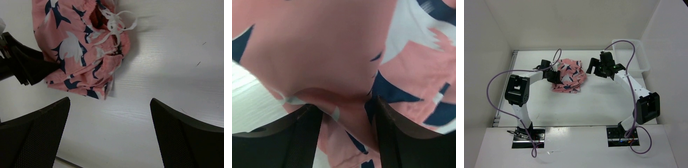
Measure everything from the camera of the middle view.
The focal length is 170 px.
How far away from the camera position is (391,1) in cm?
11.9

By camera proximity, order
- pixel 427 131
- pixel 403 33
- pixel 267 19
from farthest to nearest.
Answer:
pixel 403 33, pixel 267 19, pixel 427 131

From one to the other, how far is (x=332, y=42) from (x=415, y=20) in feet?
0.24

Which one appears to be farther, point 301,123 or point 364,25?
point 364,25

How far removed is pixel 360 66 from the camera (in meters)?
0.12

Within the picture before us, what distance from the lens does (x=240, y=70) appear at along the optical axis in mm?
140

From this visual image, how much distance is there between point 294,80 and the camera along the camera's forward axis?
11.6cm

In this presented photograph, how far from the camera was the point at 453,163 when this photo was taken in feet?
0.12

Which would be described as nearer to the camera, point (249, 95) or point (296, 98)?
point (296, 98)

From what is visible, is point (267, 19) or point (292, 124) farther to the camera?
point (267, 19)

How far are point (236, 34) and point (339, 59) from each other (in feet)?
0.21

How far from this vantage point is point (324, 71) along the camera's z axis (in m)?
0.12

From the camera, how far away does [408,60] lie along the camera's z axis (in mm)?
140

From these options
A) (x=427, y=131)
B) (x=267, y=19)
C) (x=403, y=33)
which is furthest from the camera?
(x=403, y=33)

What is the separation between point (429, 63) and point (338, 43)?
0.265 ft

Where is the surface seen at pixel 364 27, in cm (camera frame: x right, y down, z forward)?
(1.4, -3.9, 11.7)

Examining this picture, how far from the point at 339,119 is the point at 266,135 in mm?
66

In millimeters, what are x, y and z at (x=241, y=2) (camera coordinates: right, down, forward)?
(-63, -51, 109)

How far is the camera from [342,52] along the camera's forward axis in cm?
11.7

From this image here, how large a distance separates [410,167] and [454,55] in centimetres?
12.1

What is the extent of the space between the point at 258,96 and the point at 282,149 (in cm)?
9.2

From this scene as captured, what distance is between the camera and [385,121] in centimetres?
9.3

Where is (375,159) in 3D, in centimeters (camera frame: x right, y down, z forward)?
(2.7, 6.5, 15.1)
